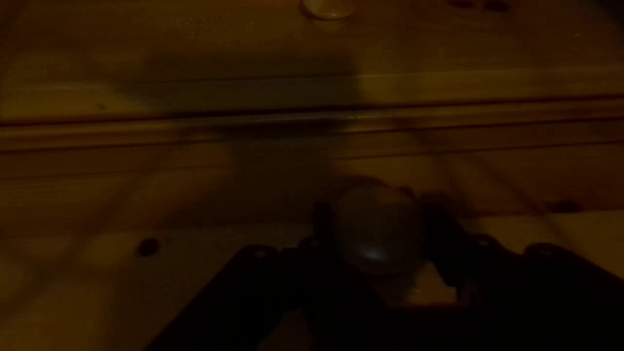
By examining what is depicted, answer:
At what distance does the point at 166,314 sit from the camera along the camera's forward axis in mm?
152

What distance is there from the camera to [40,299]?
15.7 centimetres

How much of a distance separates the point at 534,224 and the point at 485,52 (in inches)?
5.92

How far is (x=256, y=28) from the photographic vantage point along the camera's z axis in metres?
0.284

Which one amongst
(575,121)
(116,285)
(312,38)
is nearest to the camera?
(116,285)

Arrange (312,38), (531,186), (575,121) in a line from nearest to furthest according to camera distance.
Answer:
(531,186) < (575,121) < (312,38)

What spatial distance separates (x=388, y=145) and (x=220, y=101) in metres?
0.114

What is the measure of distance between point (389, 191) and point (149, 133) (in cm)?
15.0

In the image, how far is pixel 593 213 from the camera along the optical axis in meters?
0.183

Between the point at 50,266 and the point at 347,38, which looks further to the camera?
the point at 347,38

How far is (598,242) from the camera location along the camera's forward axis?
173 millimetres

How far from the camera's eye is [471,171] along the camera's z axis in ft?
0.660

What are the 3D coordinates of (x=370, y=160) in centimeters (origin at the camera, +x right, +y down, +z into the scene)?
(3.2, -1.0, 20.6)

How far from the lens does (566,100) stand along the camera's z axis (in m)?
0.242

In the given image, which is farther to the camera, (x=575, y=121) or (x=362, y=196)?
(x=575, y=121)

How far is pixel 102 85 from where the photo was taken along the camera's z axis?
0.810 feet

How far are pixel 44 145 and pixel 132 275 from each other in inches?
4.51

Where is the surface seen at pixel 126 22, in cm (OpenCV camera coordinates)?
(-15.3, -12.6, 29.0)

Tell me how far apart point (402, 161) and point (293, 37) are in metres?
0.139

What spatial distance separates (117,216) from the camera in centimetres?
18.3

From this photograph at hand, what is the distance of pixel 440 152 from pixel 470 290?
0.378ft

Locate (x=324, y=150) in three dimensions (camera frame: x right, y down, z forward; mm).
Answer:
(6, -16, 211)
